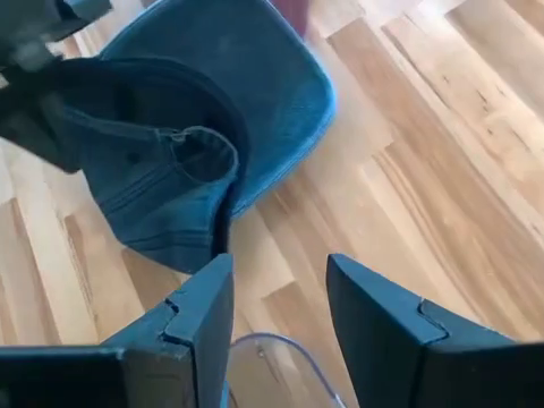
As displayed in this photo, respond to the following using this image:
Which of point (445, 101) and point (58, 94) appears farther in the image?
point (445, 101)

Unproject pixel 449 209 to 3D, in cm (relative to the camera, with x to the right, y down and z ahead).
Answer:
(13.3, 0.4, 28.4)

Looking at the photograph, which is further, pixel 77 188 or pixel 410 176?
pixel 77 188

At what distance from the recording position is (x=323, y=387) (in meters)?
0.275

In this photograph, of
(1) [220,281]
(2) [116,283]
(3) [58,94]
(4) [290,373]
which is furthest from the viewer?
(2) [116,283]

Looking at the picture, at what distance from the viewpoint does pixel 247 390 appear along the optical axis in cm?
28.5

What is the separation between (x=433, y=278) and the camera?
0.276 meters

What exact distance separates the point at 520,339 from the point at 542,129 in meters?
0.153

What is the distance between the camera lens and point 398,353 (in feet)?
0.221

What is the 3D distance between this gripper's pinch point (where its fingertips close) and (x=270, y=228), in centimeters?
20.0

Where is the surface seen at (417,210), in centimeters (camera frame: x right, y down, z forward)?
(11.1, 0.5, 28.9)

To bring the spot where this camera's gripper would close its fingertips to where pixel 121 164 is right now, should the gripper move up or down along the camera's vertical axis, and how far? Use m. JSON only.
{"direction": "up", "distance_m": 0.049}

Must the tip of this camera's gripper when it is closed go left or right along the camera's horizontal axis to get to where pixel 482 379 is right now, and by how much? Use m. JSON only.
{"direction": "right", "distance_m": 0.023}

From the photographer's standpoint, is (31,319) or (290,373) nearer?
(290,373)

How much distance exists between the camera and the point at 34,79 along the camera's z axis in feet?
0.717

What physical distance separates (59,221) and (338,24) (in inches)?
13.00

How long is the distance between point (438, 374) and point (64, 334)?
36.1 cm

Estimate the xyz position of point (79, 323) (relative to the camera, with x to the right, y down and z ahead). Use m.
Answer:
(-0.178, 0.110, 0.327)

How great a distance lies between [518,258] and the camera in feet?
0.878

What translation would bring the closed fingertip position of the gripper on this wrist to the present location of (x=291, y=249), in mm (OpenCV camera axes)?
(12, 19, 193)

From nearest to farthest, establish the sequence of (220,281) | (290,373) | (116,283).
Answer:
(220,281)
(290,373)
(116,283)

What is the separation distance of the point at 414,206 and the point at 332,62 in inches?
5.75

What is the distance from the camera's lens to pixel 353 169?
1.005ft

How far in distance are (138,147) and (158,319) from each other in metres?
0.238

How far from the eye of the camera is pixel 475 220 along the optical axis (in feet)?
0.915

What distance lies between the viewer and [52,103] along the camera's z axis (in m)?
0.236

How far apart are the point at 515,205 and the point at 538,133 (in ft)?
0.193
